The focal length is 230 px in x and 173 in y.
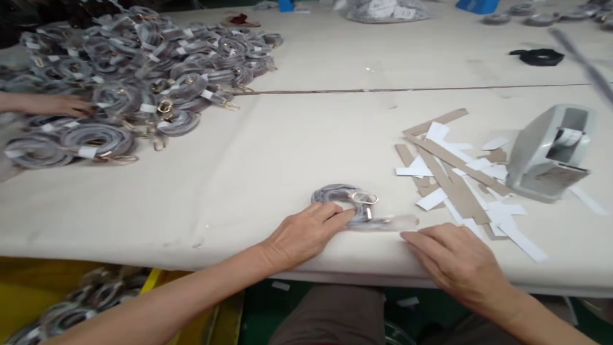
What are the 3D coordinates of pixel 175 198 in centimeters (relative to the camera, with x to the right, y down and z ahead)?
(-23.5, 5.9, 46.7)

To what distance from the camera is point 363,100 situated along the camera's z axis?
584 millimetres

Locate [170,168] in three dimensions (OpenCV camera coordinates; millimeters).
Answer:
(-286, -16, 535)

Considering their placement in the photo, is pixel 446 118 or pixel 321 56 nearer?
pixel 446 118

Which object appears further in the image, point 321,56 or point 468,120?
point 321,56

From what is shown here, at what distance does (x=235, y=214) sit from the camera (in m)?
0.429

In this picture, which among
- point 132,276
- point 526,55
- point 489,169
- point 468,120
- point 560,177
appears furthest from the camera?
point 132,276

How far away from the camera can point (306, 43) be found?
882 mm

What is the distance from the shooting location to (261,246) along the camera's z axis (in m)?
0.344

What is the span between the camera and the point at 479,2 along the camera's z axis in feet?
2.733

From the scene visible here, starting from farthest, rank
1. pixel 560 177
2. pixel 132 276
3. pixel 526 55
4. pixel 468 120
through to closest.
pixel 132 276 > pixel 526 55 > pixel 468 120 > pixel 560 177

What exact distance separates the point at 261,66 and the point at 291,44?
28.4cm

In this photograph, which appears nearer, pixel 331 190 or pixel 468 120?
pixel 331 190

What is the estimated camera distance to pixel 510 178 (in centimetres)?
37.0

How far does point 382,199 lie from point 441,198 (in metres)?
0.097

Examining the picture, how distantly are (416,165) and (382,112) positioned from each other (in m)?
0.212

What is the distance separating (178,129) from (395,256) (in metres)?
0.577

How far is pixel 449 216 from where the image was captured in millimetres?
357

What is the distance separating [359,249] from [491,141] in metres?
0.384

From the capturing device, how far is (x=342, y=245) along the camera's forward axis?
363mm

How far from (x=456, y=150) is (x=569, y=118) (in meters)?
0.179

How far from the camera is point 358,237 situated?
357 mm

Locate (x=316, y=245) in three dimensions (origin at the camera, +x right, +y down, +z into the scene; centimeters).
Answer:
(1.5, 12.9, 33.3)
